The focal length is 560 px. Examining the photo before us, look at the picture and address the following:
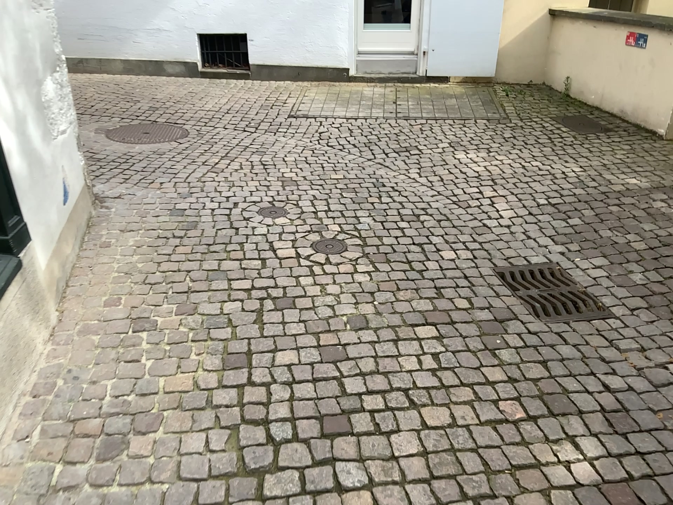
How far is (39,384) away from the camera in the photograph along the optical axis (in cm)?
208

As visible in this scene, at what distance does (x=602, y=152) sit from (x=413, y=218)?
2.12m

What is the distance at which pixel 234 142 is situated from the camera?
4973 millimetres

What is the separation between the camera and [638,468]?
5.99 ft

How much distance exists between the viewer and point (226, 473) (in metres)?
1.74

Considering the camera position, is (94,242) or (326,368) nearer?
(326,368)

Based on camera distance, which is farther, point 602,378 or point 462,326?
point 462,326

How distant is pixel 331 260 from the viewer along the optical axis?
3.05m

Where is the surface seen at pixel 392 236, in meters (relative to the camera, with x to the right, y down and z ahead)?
(0.36, -0.10, 3.33)

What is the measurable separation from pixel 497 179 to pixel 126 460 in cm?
330

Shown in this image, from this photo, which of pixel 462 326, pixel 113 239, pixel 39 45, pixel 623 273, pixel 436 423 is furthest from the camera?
pixel 113 239

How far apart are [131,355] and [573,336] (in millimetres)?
1884

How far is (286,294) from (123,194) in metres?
1.68

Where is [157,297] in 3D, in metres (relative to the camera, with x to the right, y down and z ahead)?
(-0.82, 0.21, 2.66)

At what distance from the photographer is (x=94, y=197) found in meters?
3.68

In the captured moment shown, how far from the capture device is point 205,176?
417cm

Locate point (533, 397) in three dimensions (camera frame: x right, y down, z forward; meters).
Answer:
(0.76, 0.54, 2.10)

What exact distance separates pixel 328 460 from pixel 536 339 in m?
1.15

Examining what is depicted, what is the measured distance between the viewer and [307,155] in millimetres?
4664

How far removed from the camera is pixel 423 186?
13.3 feet

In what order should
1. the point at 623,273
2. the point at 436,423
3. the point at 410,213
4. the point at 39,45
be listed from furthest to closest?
the point at 410,213
the point at 623,273
the point at 39,45
the point at 436,423

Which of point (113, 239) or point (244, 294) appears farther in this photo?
point (113, 239)

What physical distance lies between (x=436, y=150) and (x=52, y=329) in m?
3.42
